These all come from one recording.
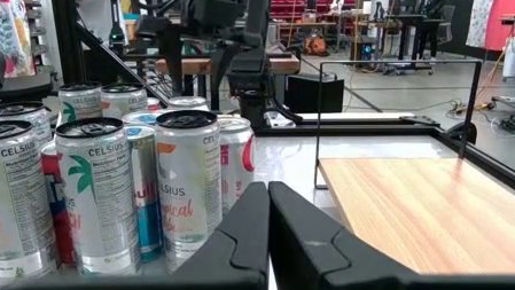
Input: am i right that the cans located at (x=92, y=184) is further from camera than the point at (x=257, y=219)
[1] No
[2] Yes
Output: [2] Yes
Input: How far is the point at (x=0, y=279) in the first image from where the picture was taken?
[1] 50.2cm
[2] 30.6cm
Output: [2] 30.6cm
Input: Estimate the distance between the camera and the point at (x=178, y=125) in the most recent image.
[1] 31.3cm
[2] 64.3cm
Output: [1] 31.3cm
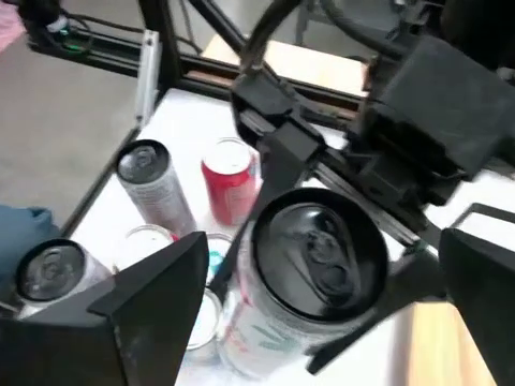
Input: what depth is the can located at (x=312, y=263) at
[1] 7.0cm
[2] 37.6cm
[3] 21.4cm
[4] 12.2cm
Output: [4] 12.2cm
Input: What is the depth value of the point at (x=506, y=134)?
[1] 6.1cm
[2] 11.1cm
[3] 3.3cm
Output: [2] 11.1cm
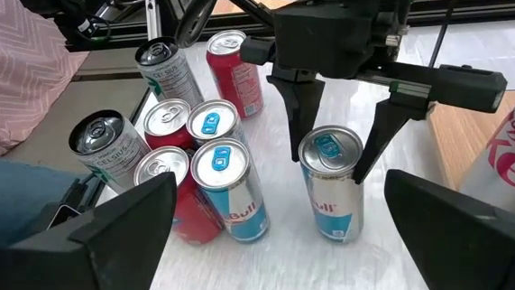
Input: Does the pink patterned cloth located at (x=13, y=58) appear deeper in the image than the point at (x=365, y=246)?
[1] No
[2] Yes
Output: [2] Yes
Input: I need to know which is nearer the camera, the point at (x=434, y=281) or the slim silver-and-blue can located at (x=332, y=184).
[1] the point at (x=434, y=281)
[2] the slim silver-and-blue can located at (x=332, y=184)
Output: [1] the point at (x=434, y=281)
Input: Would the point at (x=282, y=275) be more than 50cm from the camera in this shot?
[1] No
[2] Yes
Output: [1] No
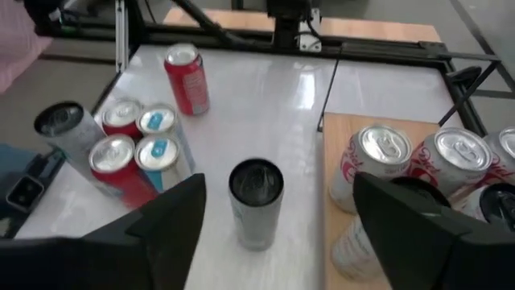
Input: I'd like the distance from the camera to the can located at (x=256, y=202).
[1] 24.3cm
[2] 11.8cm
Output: [1] 24.3cm
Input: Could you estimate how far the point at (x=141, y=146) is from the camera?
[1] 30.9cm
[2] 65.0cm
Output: [1] 30.9cm
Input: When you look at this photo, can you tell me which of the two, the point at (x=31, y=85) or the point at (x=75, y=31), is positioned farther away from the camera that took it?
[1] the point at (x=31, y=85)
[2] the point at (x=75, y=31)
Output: [1] the point at (x=31, y=85)
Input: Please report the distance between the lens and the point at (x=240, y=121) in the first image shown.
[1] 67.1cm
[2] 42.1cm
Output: [2] 42.1cm
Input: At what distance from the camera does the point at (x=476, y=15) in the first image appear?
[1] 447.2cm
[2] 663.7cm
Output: [1] 447.2cm
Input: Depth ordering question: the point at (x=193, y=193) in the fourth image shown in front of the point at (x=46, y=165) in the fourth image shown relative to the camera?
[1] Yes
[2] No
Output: [1] Yes
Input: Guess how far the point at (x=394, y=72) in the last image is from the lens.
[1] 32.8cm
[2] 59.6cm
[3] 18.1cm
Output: [2] 59.6cm
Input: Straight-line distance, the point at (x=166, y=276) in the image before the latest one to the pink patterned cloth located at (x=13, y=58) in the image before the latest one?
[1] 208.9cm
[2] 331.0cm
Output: [1] 208.9cm
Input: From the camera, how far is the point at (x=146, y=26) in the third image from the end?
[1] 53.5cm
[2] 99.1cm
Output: [1] 53.5cm
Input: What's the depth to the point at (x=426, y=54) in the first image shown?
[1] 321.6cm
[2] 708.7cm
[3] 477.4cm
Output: [3] 477.4cm
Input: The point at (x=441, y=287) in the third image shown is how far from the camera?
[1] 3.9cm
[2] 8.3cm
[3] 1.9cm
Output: [2] 8.3cm
